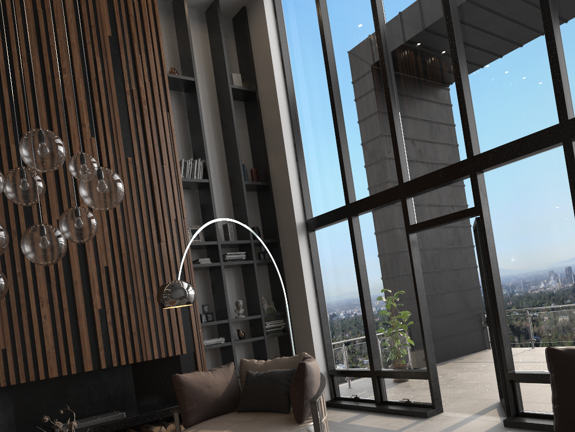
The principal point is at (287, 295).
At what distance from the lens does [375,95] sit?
5645mm

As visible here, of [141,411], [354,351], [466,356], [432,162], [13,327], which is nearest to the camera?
[13,327]

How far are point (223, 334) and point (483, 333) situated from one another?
585 centimetres

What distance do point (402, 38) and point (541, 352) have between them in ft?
11.6

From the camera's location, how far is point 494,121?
14.9ft

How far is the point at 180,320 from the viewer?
227 inches

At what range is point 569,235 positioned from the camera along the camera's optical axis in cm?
411

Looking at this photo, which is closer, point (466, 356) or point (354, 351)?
point (354, 351)

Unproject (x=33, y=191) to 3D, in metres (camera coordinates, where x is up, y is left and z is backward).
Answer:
(0.64, 1.55, -3.00)

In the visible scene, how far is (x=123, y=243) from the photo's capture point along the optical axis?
548 cm

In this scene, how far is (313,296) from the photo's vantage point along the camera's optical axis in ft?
21.9

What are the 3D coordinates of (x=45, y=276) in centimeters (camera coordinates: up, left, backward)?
(20, 246, -501)

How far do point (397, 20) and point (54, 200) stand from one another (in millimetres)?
4124

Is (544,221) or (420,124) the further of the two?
(420,124)

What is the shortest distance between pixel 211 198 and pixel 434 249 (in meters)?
4.73

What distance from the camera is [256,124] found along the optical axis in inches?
279

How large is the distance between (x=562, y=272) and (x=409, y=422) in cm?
208

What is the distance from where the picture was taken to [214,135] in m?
6.93

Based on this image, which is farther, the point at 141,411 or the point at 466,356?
the point at 466,356

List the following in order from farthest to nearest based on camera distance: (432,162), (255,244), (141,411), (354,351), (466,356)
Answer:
(466,356)
(255,244)
(354,351)
(141,411)
(432,162)

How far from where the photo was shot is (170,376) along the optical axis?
19.0 ft

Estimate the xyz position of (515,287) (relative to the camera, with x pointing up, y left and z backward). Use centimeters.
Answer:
(8, -210, -454)

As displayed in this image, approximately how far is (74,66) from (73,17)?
569 mm
